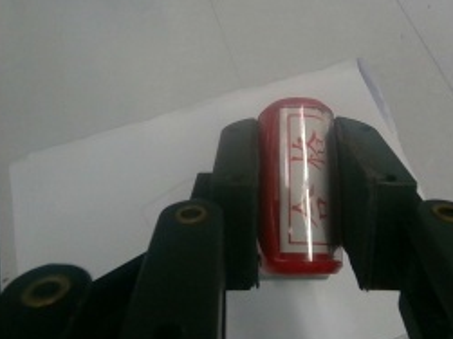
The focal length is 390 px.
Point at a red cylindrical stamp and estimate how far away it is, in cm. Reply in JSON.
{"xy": [296, 204], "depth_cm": 9.0}
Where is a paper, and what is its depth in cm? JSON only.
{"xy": [94, 186], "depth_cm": 15.2}
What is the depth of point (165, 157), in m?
0.16
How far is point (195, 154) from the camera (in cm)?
15.9
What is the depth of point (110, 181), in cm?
15.3
